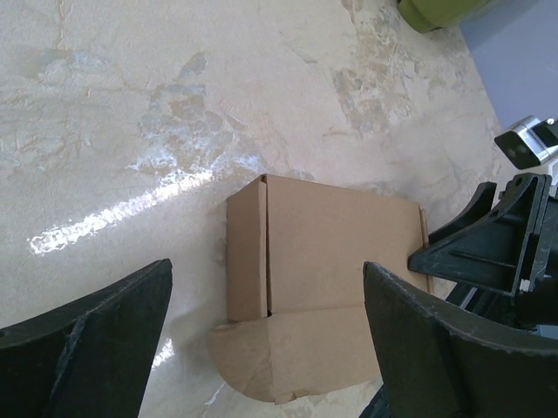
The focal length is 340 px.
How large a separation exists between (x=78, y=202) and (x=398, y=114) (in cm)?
36.4

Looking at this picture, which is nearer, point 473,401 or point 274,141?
point 473,401

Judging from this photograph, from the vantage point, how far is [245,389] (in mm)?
192

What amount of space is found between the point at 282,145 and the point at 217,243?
0.109 metres

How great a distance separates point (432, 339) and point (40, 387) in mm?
85

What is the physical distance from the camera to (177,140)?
0.250 metres

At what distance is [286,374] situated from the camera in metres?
0.201

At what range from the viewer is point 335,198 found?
26.0 centimetres

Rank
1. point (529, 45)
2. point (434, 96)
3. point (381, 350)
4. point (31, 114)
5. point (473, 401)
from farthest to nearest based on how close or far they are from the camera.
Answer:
1. point (529, 45)
2. point (434, 96)
3. point (31, 114)
4. point (381, 350)
5. point (473, 401)

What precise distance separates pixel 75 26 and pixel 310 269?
8.91 inches

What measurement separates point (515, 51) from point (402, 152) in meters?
0.383

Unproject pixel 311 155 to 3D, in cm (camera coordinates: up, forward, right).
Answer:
(5.4, 32.4, 2.6)

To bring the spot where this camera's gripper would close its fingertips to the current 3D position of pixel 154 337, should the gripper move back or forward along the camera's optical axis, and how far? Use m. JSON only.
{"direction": "back", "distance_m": 0.021}

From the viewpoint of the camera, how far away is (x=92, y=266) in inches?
7.97

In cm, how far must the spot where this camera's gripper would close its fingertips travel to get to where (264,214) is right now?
7.7

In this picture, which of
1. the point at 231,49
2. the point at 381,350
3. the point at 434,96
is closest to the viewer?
the point at 381,350

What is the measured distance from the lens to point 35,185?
0.637ft

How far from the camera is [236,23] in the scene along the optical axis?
0.303m

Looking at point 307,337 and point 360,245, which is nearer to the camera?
point 307,337

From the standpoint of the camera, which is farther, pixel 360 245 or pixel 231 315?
pixel 360 245

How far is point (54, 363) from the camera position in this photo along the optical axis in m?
0.072

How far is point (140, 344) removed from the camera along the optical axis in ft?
0.376

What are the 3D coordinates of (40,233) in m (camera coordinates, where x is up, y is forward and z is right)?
(-0.013, 0.191, -0.139)

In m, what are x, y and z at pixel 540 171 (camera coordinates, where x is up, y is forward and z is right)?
(0.034, 0.289, 0.221)

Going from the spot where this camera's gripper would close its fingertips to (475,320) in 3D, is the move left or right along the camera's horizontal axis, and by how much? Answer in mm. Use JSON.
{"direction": "right", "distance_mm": 56}

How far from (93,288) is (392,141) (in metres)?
0.343

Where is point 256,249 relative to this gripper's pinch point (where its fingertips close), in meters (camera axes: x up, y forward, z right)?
(0.000, 0.070, -0.010)
